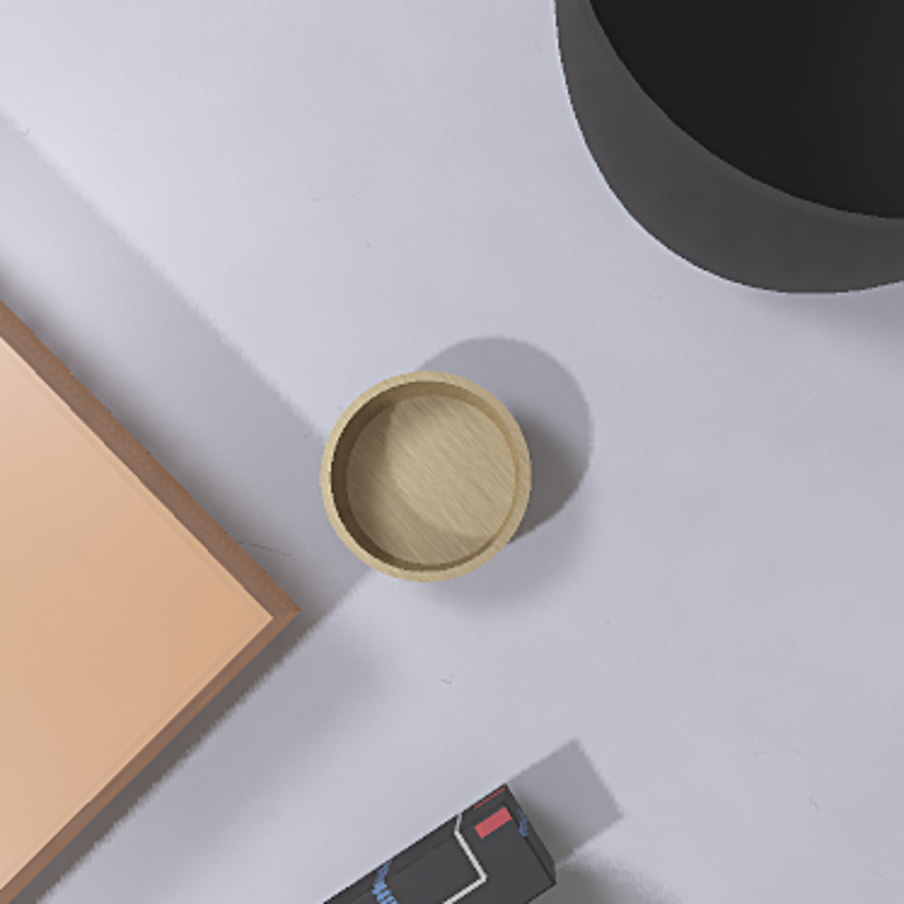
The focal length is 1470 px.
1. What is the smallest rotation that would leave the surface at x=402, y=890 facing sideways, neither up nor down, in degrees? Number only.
89
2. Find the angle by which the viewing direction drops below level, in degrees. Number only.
85
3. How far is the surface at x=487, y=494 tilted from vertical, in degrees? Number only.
90
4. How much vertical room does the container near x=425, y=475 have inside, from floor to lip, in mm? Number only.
22
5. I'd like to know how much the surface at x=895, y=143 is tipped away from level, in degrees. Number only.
0
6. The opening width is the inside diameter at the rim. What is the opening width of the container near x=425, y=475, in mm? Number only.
53
